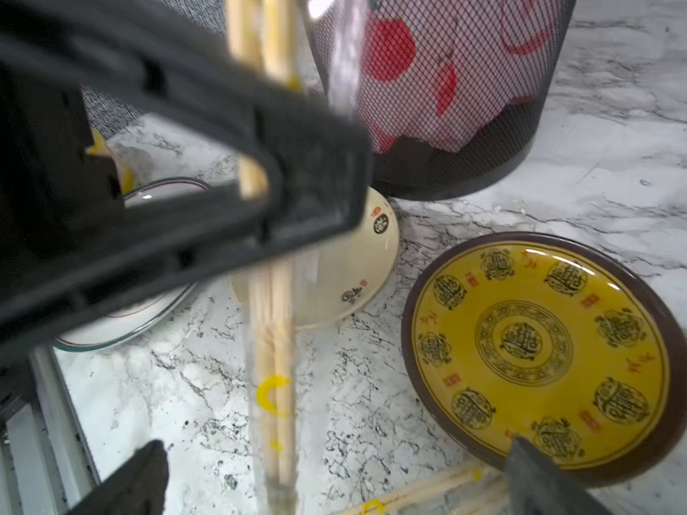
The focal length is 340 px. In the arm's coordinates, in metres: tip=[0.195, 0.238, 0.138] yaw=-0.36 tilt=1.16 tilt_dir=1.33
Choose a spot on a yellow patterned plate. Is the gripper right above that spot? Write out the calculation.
Yellow patterned plate: at (547, 352)
Spot straight below the gripper: (396, 513)
Gap right in the picture ≈ 0.103 m
Gap up in the picture ≈ 0.077 m
Picture right, in the arm's axes = (cos(yaw), sin(yaw)) = (cos(-0.36), sin(-0.36)) = (0.936, -0.352)
Picture up, in the arm's axes = (-sin(yaw), cos(yaw)) = (0.352, 0.936)
Move = gap right × picture right + gap up × picture up = 0.103 × (0.936, -0.352) + 0.077 × (0.352, 0.936) = (0.124, 0.036) m
Goal = tip + move = (0.195, 0.238) + (0.124, 0.036) = (0.319, 0.274) m
Length of the move = √(0.124² + 0.036²) = 0.129 m
Lined up (within 0.02 m)? 0.129 ≥ 0.02, so no
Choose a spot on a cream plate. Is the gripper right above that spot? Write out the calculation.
Cream plate: at (351, 291)
Spot straight below the gripper: (396, 513)
Gap right in the picture ≈ -0.021 m
Gap up in the picture ≈ 0.139 m
Picture right, in the arm's axes = (cos(yaw), sin(yaw)) = (cos(-0.36), sin(-0.36)) = (0.936, -0.352)
Picture up, in the arm's axes = (-sin(yaw), cos(yaw)) = (0.352, 0.936)
Move = gap right × picture right + gap up × picture up = -0.021 × (0.936, -0.352) + 0.139 × (0.352, 0.936) = (0.029, 0.137) m
Goal = tip + move = (0.195, 0.238) + (0.029, 0.137) = (0.224, 0.375) m
Length of the move = √(0.029² + 0.137²) = 0.140 m
Lined up (within 0.02 m)? 0.140 ≥ 0.02, so no
